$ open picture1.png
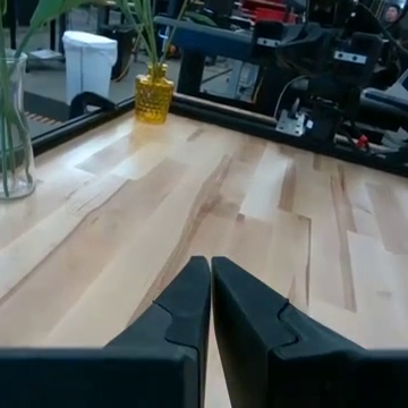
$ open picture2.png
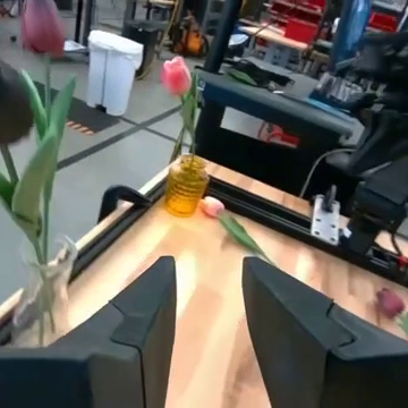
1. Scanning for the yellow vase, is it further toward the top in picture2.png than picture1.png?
no
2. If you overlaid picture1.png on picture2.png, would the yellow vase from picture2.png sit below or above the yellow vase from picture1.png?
below
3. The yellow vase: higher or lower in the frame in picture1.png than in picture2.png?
higher
